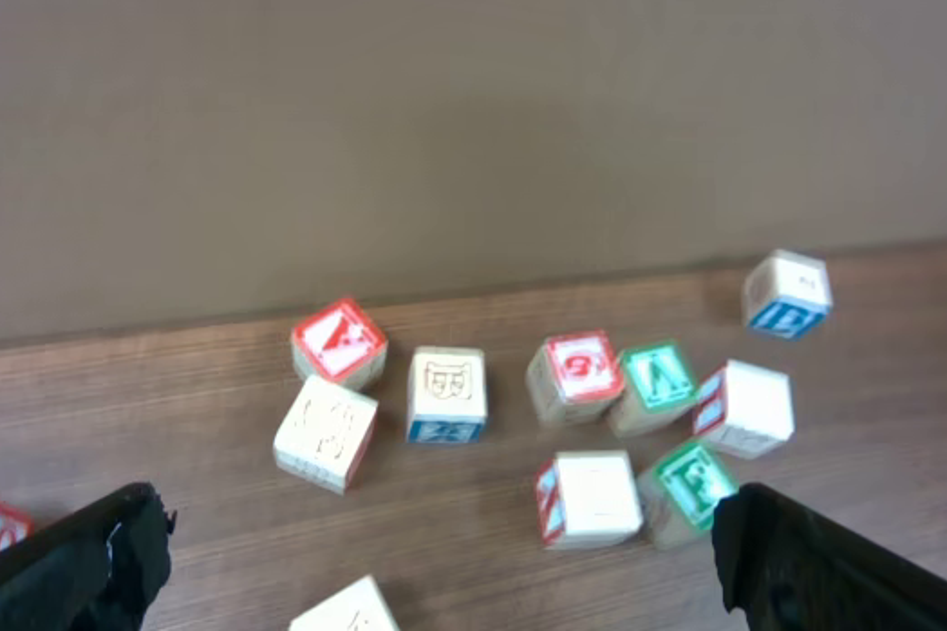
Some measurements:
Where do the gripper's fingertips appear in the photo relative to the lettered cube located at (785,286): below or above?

below

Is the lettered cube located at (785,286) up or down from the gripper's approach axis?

down

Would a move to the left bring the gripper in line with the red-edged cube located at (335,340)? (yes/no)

yes

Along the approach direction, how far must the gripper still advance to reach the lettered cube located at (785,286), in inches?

about 8.0 in

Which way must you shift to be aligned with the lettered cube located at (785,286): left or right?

right

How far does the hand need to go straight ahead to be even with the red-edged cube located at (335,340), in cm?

about 14.5 cm

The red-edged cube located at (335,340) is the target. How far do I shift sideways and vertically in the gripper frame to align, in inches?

left by 1.9 in and down by 1.9 in

